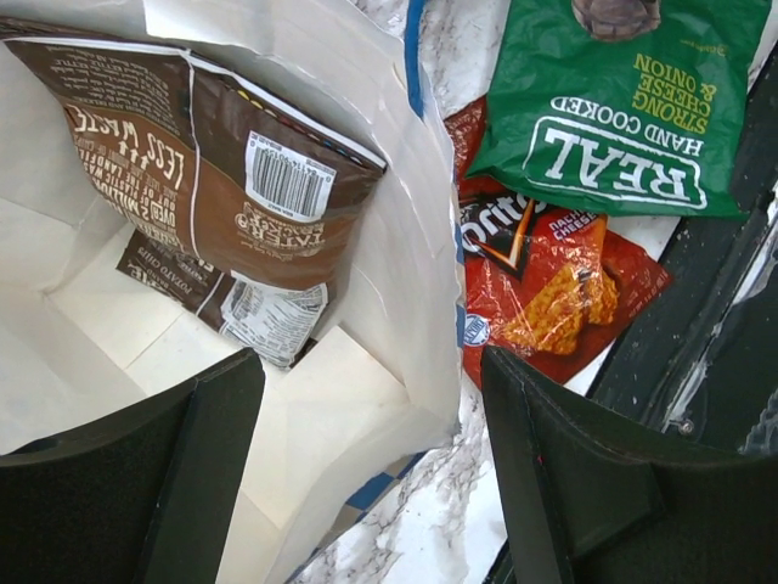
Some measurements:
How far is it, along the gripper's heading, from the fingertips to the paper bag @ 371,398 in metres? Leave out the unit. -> 0.104
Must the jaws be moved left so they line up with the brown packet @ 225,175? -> yes
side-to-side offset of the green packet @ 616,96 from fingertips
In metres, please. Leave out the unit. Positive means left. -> -0.169
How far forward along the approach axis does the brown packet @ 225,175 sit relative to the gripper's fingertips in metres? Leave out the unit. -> 0.104
